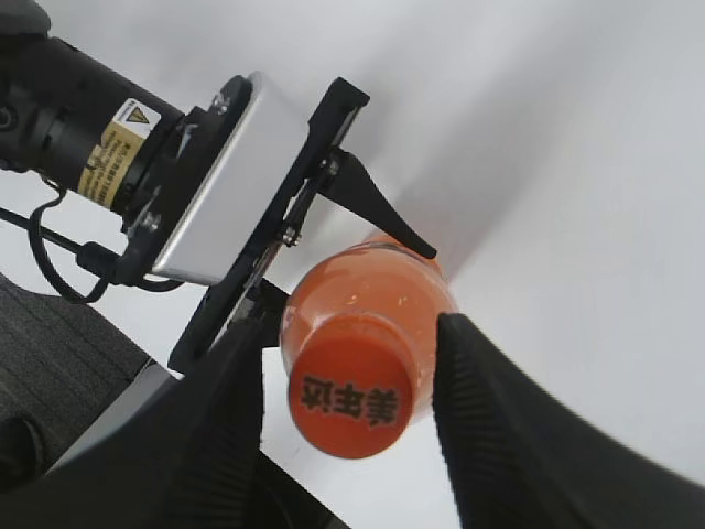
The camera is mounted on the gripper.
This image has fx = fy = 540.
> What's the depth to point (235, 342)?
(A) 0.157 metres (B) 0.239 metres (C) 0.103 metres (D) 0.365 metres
C
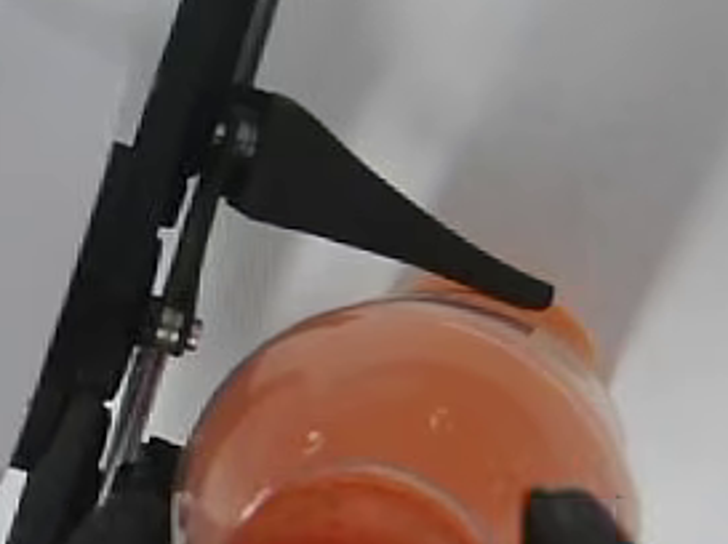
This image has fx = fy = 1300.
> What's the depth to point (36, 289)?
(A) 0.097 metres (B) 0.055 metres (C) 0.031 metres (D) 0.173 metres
D
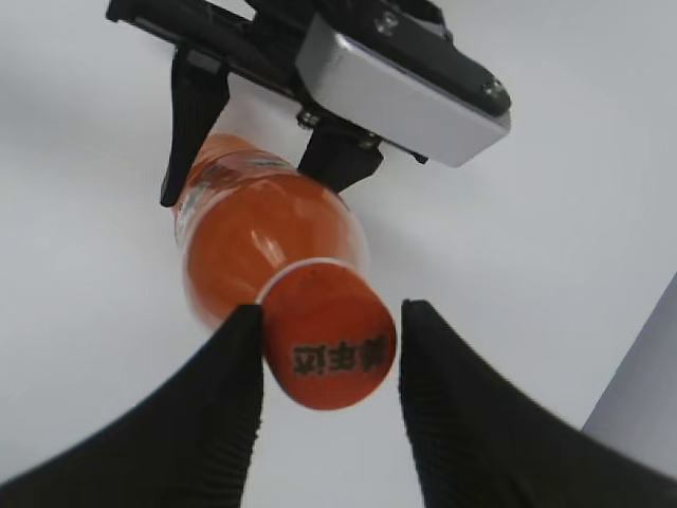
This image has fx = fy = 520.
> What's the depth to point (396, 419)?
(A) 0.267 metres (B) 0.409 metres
B
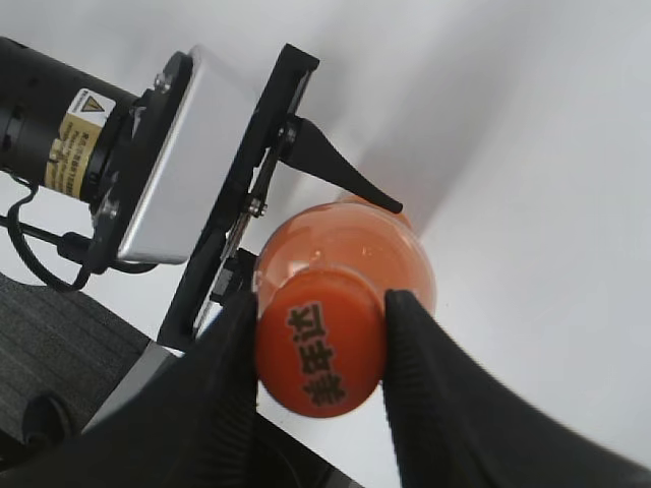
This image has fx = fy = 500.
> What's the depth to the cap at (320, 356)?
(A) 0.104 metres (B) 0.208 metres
A
